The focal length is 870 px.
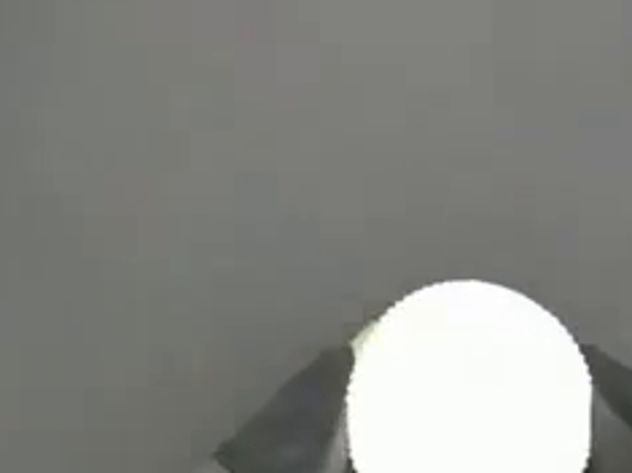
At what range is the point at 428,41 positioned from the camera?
0.169 metres

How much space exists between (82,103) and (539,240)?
0.093m

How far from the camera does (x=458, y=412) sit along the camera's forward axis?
88 mm

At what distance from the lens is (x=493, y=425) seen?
87mm

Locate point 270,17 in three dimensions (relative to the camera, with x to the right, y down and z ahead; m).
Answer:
(-0.009, -0.044, 0.173)

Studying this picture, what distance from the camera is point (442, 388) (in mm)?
88

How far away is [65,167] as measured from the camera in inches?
6.82

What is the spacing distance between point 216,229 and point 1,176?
0.147ft

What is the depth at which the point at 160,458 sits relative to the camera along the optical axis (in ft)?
0.535

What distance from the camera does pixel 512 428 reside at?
87 mm

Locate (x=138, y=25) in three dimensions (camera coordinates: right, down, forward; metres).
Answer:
(-0.035, -0.042, 0.176)

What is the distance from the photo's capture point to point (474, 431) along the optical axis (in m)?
0.087

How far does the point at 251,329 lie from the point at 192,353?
1.2 cm

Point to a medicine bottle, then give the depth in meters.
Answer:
(471,417), 0.087 meters

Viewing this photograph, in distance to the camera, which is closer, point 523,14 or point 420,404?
point 420,404

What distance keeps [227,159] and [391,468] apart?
94mm

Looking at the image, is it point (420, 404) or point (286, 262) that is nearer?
point (420, 404)
